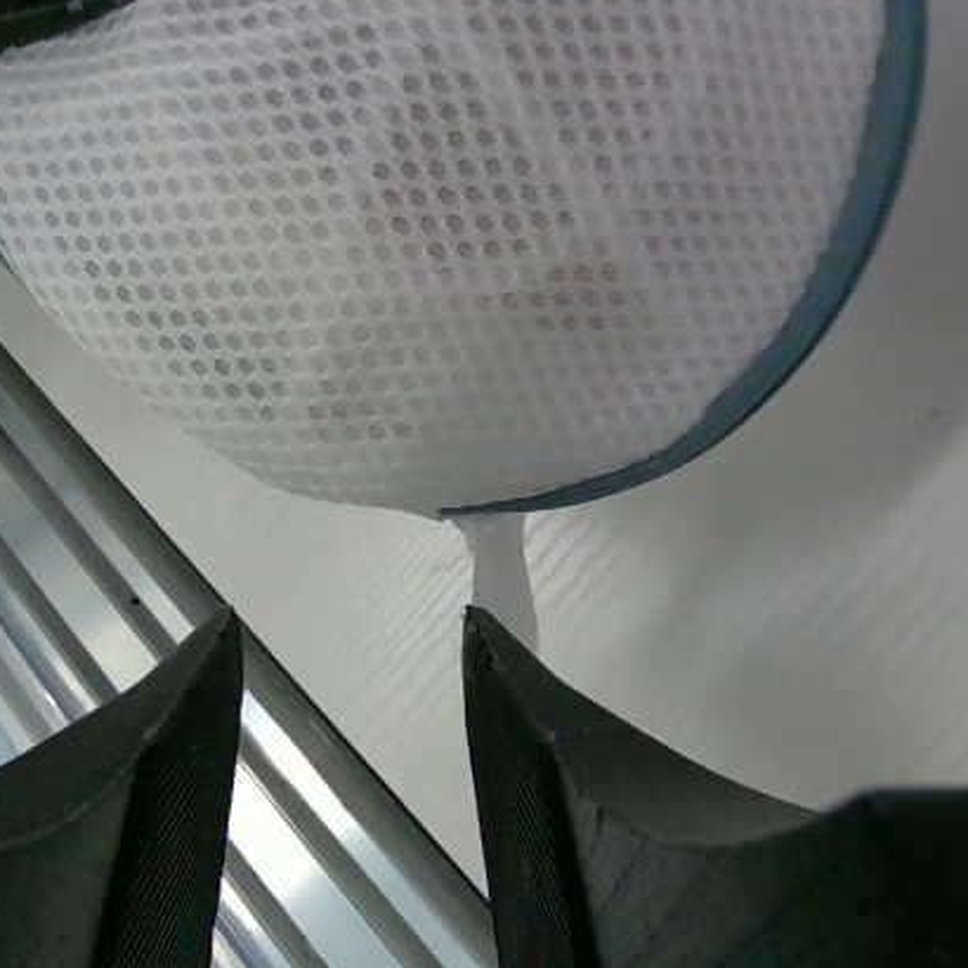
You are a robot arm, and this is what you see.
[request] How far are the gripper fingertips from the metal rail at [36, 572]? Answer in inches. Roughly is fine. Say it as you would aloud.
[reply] eight inches
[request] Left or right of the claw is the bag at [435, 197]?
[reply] right
